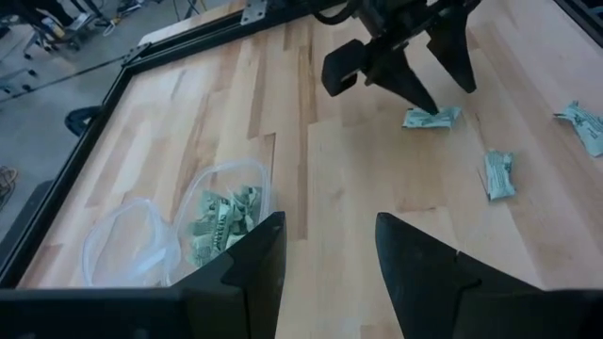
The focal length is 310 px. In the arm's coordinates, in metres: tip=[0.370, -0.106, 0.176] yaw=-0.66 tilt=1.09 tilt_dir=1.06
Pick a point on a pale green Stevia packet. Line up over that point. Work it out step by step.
Pale green Stevia packet: pixel (499, 159)
Going straight down, the gripper lands at: (377, 337)
Error right in the image ≈ 0.129 m
Error up in the image ≈ 0.127 m
Image right, in the arm's axes = (cos(yaw), sin(yaw)) = (cos(-0.66), sin(-0.66)) = (0.790, -0.613)
Image up, in the arm's axes = (-sin(yaw), cos(yaw)) = (0.613, 0.790)
Move = error right × image right + error up × image up = 0.129 × (0.790, -0.613) + 0.127 × (0.613, 0.790) = (0.180, 0.021) m
Target = tip + move = (0.370, -0.106) + (0.180, 0.021) = (0.550, -0.085) m
Length of the move = √(0.180² + 0.021²) = 0.181 m
Lined up before moving (within 0.02 m)? 0.181 ≥ 0.02, so no
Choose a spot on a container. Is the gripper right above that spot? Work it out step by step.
Container: pixel (130, 252)
Going straight down, the gripper lands at: (377, 337)
Error right in the image ≈ -0.276 m
Error up in the image ≈ 0.108 m
Image right, in the arm's axes = (cos(yaw), sin(yaw)) = (cos(-0.66), sin(-0.66)) = (0.790, -0.613)
Image up, in the arm's axes = (-sin(yaw), cos(yaw)) = (0.613, 0.790)
Move = error right × image right + error up × image up = -0.276 × (0.790, -0.613) + 0.108 × (0.613, 0.790) = (-0.152, 0.255) m
Target = tip + move = (0.370, -0.106) + (-0.152, 0.255) = (0.218, 0.149) m
Length of the move = √((-0.152)² + 0.255²) = 0.297 m
Lined up (within 0.02 m)? 0.297 ≥ 0.02, so no
